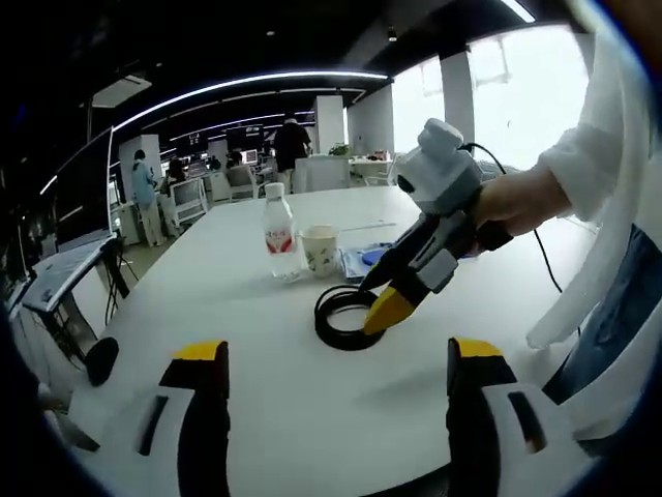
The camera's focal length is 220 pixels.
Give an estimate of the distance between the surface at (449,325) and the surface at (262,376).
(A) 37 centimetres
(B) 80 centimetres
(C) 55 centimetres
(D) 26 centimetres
(D)
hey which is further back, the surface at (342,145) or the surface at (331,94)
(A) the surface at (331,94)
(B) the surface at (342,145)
(A)
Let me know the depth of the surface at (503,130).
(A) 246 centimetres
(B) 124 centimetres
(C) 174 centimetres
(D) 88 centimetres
(C)
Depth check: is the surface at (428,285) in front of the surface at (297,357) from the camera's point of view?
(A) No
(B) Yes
(B)
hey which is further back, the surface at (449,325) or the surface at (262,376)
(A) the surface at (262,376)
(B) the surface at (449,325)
(B)
